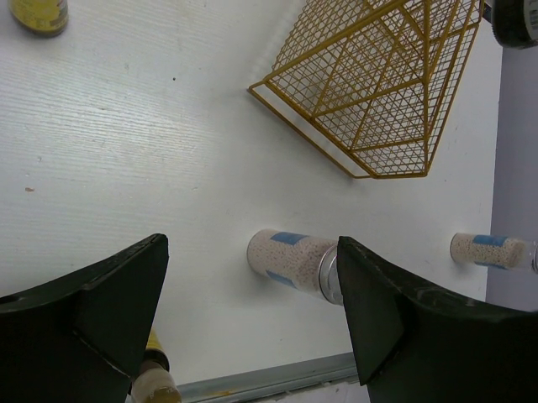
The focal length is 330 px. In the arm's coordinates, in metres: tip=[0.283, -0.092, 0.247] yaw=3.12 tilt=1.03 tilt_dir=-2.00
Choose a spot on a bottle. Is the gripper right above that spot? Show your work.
Bottle: pixel (44, 17)
Going straight down, the gripper lands at: (137, 224)
Error right in the image ≈ -0.084 m
Error up in the image ≈ 0.173 m
Image right, in the arm's axes = (cos(yaw), sin(yaw)) = (cos(3.12), sin(3.12)) = (-1.000, 0.022)
Image up, in the arm's axes = (-sin(yaw), cos(yaw)) = (-0.022, -1.000)
Move = error right · image right + error up · image up = -0.084 · (-1.000, 0.022) + 0.173 · (-0.022, -1.000) = (0.080, -0.175) m
Target = tip + move = (0.283, -0.092) + (0.080, -0.175) = (0.363, -0.267) m
Length of the move = √(0.080² + (-0.175)²) = 0.192 m
Lined up (within 0.02 m)? 0.192 ≥ 0.02, so no
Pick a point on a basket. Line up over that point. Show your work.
Basket: pixel (328, 75)
Going straight down, the gripper lands at: (137, 224)
Error right in the image ≈ 0.253 m
Error up in the image ≈ 0.208 m
Image right, in the arm's axes = (cos(yaw), sin(yaw)) = (cos(3.12), sin(3.12)) = (-1.000, 0.022)
Image up, in the arm's axes = (-sin(yaw), cos(yaw)) = (-0.022, -1.000)
Move = error right · image right + error up · image up = 0.253 · (-1.000, 0.022) + 0.208 · (-0.022, -1.000) = (-0.258, -0.202) m
Target = tip + move = (0.283, -0.092) + (-0.258, -0.202) = (0.025, -0.294) m
Length of the move = √((-0.258)² + (-0.202)²) = 0.328 m
Lined up to begin with (within 0.02 m)? 0.328 ≥ 0.02, so no
